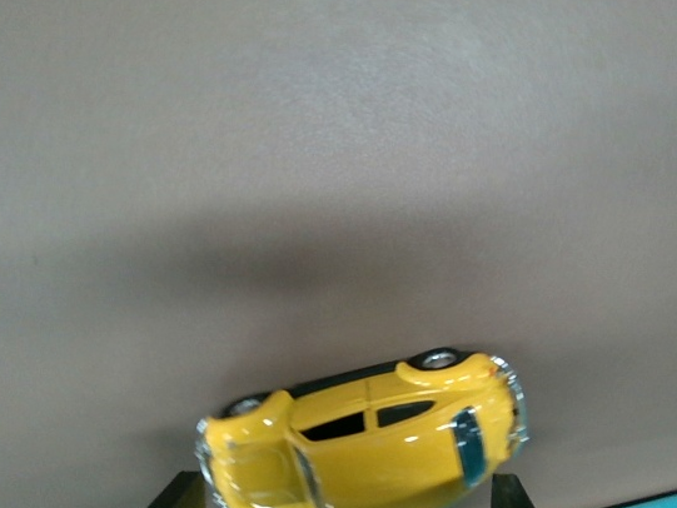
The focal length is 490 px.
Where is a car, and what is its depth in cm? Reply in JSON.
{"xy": [361, 452], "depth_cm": 14.2}
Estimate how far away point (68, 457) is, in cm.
17.3
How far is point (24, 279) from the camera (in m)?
0.157
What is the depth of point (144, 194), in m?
0.152
